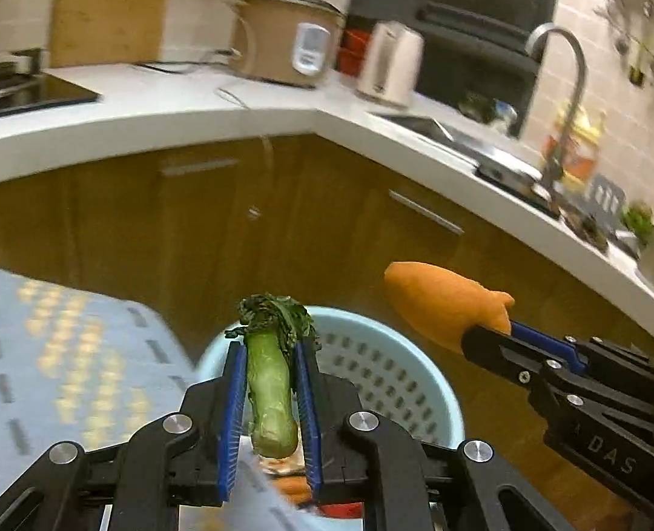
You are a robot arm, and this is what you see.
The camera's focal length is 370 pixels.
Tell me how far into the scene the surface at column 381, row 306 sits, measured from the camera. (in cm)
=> It's roughly 72.5 cm from the lens.
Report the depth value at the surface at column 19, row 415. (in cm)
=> Looks like 15.9 cm.
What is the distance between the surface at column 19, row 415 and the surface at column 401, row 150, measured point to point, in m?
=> That's roughly 0.596 m.
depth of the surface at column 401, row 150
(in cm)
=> Its depth is about 58.1 cm.
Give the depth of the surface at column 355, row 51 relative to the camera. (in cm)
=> The depth is 108.2 cm.
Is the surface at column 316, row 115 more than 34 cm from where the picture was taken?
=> Yes
